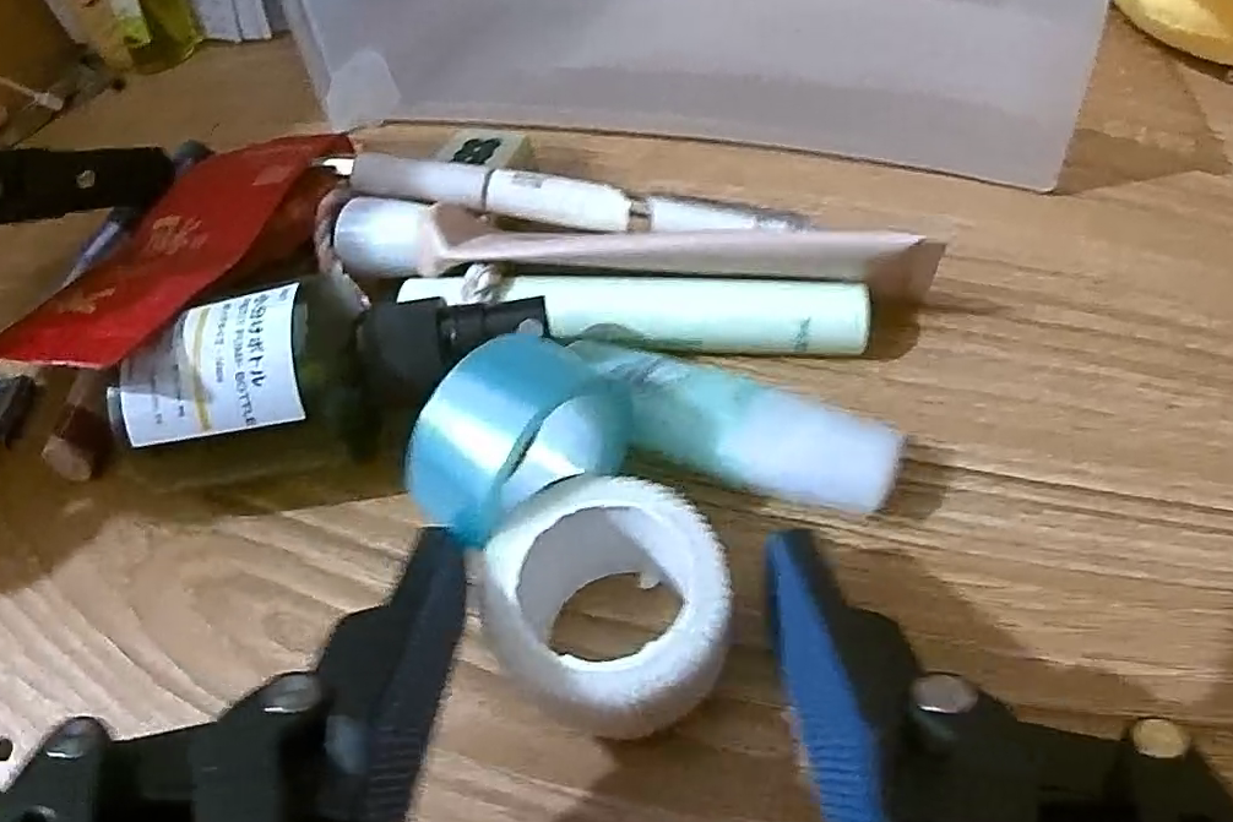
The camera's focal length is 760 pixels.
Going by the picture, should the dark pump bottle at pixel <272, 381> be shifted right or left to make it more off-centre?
Left.
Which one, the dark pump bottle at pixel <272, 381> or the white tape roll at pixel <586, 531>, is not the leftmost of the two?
The white tape roll.
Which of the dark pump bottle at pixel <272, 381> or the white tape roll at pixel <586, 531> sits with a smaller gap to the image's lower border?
The white tape roll.
